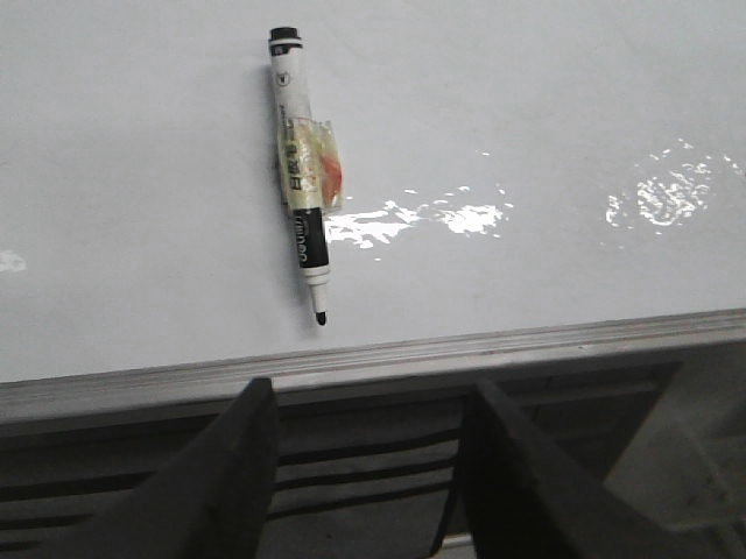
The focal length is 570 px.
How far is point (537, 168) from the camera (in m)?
0.304
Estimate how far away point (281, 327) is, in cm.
29.1
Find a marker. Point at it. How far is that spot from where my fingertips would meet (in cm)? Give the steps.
Where the fingertips would meet: at (371, 419), depth ~ 11.6 cm
Marker: at (298, 162), depth ~ 25.8 cm
Forward = object depth - fingertip depth = 25.8 - 11.6 = 14.2 cm
Right of the fingertips ~ -3.3 cm
Down from the fingertips ~ -7.5 cm
Straight-line distance = sqrt(forward**2 + right**2 + down**2) = sqrt(14.2**2 + (-3.3)**2 + (-7.5)**2) = 16.4 cm
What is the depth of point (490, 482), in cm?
9.5
